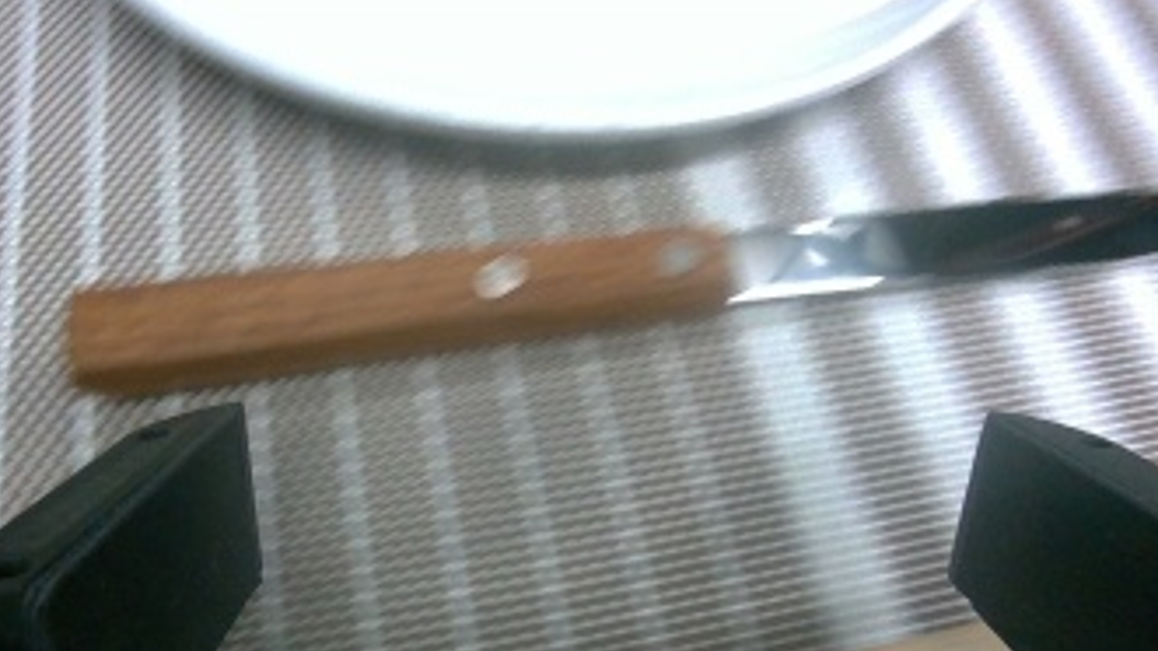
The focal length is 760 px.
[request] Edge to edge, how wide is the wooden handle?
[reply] 1.4 centimetres
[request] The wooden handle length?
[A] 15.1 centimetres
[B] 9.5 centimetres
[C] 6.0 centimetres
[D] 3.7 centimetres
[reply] [B] 9.5 centimetres
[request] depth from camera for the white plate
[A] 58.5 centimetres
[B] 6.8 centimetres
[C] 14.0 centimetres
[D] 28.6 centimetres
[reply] [C] 14.0 centimetres
